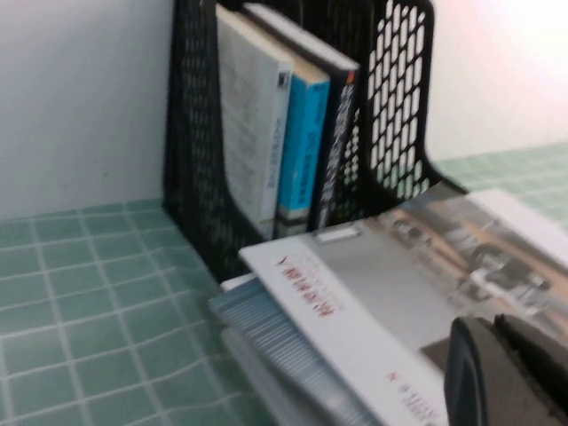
What's the depth of the black book holder at (400, 88) in this frame, in centimetres? Number only.
59.1
Distance of pixel (429, 44) from camera < 88 cm? True or false?
True.
